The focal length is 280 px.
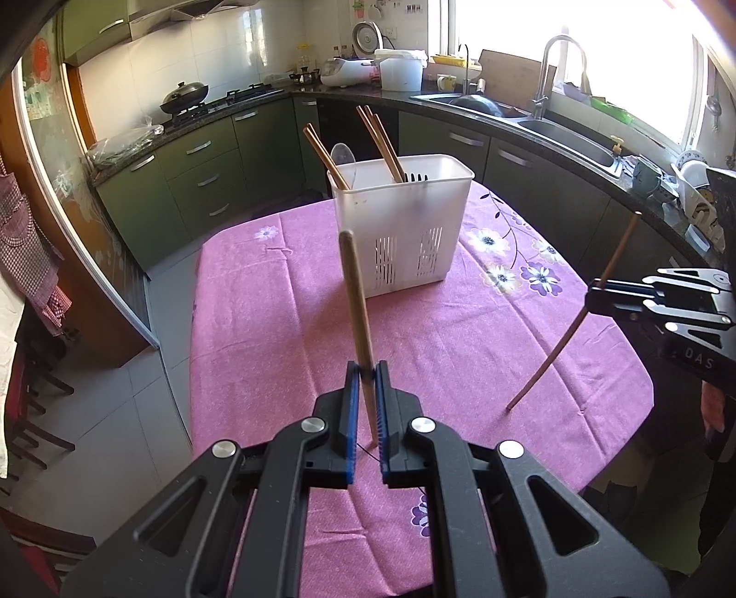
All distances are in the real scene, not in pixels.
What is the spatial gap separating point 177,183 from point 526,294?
1.706 meters

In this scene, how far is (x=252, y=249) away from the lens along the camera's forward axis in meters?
0.442

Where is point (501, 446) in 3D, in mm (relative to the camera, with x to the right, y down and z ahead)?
(39, 42, 67)

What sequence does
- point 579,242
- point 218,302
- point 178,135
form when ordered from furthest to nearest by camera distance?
point 178,135
point 579,242
point 218,302

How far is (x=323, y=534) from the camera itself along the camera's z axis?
191 millimetres

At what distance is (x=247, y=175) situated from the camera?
1.543 metres

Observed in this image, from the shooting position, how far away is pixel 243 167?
4.876 ft

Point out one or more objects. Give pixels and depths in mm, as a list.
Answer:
- pale spoon [343, 154]: 257 mm
- wooden chopstick [357, 304]: 113 mm
- white basket [400, 230]: 286 mm
- pink cloth [276, 322]: 345 mm

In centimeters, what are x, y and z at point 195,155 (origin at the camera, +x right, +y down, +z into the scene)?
(-95.0, -81.5, 122.0)

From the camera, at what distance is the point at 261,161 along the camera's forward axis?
5.046 ft

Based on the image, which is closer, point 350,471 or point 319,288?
point 350,471

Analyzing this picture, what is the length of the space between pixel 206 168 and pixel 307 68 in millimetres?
1008

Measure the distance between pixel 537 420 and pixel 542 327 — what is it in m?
0.129

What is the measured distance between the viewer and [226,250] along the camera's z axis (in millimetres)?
447

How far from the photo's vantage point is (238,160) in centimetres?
143.0

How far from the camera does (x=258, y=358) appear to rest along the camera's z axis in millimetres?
313

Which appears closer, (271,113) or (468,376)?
(468,376)

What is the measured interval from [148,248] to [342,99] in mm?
1401
